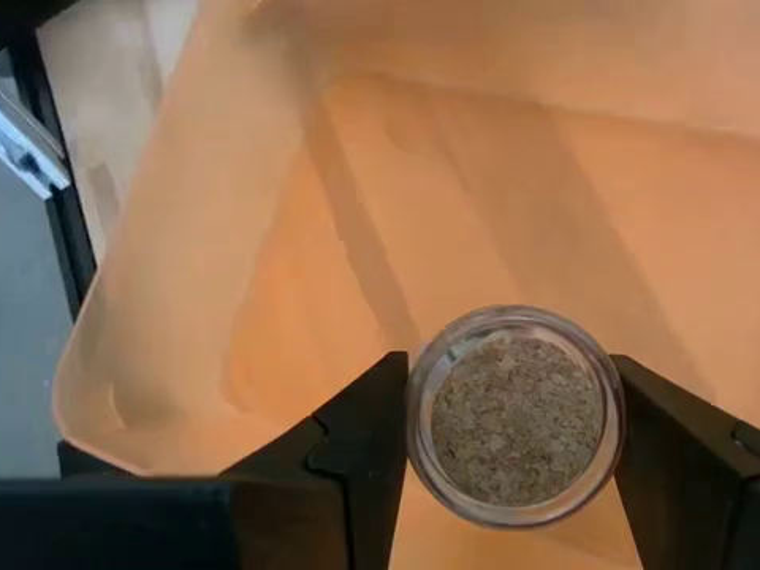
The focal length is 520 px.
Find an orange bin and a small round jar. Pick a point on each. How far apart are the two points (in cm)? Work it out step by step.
Orange bin: at (667, 168), depth ≈ 20.1 cm
Small round jar: at (512, 322), depth ≈ 9.2 cm
Offset in the image plane ≈ 8.9 cm
Depth offset = 20.1 - 9.2 = 10.9 cm
Distance = sqrt(offset in the image plane^2 + depth offset^2) = sqrt(8.9^2 + 10.9^2) = 14.1 cm
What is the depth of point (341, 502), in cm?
6.0
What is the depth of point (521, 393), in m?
0.088
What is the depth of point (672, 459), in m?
0.074
